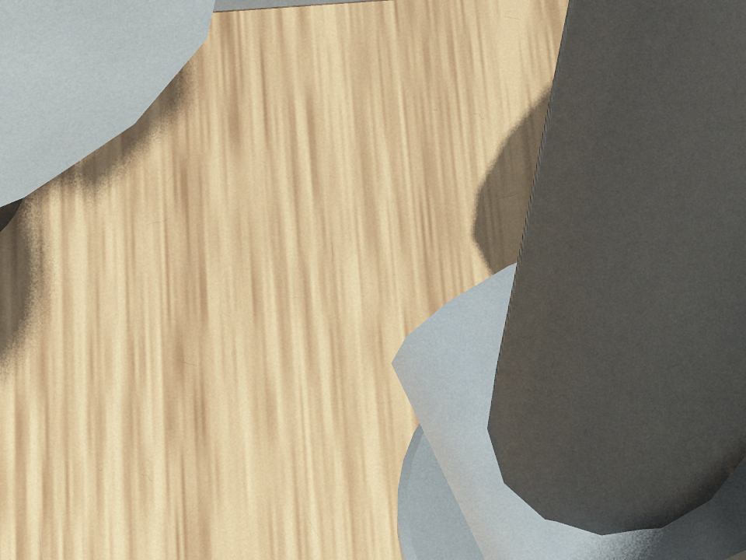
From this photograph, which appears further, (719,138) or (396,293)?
(396,293)

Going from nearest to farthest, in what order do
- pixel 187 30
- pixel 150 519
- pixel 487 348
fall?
1. pixel 187 30
2. pixel 487 348
3. pixel 150 519

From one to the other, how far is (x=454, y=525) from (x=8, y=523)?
0.630ft

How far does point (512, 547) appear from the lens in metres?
0.586

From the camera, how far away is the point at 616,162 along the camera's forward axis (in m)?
0.324

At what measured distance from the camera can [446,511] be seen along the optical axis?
71.1 cm

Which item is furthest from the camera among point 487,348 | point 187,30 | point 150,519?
point 150,519

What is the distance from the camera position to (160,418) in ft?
2.496

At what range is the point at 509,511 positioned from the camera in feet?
1.920

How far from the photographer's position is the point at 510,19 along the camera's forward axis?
0.826 meters

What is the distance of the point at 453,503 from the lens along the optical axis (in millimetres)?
712

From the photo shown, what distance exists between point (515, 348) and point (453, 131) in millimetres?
335

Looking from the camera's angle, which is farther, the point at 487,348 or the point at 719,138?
the point at 487,348

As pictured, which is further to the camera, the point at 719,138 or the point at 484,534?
the point at 484,534

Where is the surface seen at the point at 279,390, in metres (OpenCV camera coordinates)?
(-0.041, 0.048, 0.765)

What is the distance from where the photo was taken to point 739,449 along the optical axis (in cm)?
48.7

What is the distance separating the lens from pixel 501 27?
0.824 metres

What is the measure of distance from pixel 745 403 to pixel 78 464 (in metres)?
0.400

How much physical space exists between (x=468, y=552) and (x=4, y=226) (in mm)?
259

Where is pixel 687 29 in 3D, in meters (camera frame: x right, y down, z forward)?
(0.048, -0.038, 0.267)

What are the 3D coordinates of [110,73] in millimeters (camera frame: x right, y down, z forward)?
(-42, -33, 279)

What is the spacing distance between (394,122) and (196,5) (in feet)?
1.767

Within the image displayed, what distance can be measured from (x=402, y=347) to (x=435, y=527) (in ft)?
0.389
